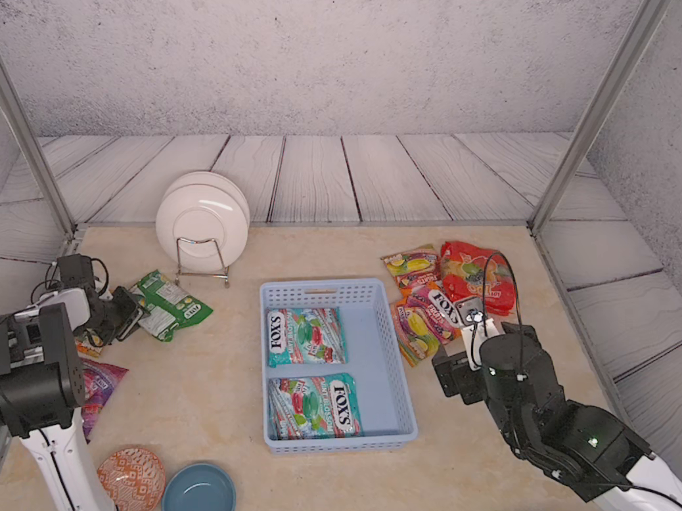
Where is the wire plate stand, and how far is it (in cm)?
(226, 279), 110.3 cm
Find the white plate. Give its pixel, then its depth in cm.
(202, 219), 103.2 cm
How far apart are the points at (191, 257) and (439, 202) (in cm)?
62.0
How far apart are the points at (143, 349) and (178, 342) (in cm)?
7.2
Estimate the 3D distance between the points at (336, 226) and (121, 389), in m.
0.636
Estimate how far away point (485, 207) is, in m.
1.241
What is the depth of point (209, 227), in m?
1.035
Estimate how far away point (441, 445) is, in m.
0.881
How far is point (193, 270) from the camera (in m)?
1.122
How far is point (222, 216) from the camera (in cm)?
102.8
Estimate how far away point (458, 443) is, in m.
0.883
